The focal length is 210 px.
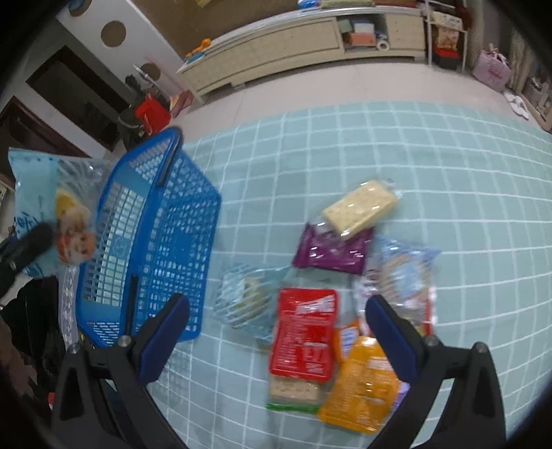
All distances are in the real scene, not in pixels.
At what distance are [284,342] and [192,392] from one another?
0.583 feet

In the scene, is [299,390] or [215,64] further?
[215,64]

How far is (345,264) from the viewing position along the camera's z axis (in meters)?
0.199

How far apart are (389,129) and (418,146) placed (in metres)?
0.049

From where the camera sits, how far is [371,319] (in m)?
0.097

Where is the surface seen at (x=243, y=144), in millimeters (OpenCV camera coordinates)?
(-57, -153, 333)

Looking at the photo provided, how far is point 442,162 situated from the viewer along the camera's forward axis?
0.660 feet

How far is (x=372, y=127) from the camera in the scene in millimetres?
255

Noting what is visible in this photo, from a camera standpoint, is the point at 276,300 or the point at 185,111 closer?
the point at 276,300

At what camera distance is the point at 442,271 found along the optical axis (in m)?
0.168

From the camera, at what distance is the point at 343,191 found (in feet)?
0.790

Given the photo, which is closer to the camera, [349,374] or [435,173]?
[349,374]

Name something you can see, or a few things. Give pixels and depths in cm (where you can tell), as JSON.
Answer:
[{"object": "basket", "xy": [155, 235], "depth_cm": 18.2}, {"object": "red packet", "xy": [305, 332], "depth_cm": 18.1}, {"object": "purple packet", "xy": [333, 250], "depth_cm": 20.9}, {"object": "pale cracker pack", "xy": [359, 204], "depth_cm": 20.9}, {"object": "clear blue bag", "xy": [245, 301]}, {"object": "orange packet", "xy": [362, 383], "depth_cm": 14.0}]

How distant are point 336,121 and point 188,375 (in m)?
0.430

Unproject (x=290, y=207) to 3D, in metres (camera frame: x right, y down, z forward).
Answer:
(0.016, -0.034, 0.260)

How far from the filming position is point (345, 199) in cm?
21.7

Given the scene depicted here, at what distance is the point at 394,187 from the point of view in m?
0.218

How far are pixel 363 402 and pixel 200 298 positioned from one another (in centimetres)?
22.4
